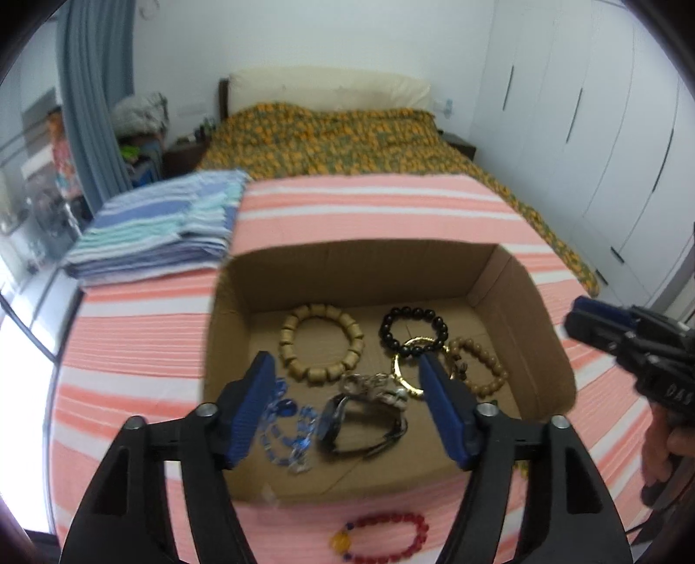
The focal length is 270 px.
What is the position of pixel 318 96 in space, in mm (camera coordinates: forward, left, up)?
(1640, 202, 1439)

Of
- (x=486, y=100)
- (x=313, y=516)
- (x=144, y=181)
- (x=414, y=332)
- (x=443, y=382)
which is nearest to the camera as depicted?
(x=443, y=382)

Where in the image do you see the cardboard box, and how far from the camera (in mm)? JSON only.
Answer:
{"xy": [534, 313], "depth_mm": 223}

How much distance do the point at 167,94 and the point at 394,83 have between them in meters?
1.888

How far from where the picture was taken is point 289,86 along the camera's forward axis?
5.097 ft

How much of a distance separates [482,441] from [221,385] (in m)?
0.175

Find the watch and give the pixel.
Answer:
[348, 425]

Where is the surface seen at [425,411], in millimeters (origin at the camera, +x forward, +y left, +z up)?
(227, -76, -117)

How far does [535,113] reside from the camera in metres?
1.422

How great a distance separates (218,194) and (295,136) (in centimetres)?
145.3

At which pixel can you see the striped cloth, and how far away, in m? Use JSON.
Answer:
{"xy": [152, 347], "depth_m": 0.244}

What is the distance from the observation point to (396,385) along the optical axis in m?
0.231

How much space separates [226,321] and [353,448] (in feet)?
0.502

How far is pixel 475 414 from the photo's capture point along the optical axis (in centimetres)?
7.0

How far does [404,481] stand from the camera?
0.182 metres

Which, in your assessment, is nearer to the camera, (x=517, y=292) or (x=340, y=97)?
(x=517, y=292)

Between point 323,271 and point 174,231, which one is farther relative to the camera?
point 174,231

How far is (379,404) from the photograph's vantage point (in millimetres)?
213

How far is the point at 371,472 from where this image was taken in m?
0.186

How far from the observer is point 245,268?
22.8 cm
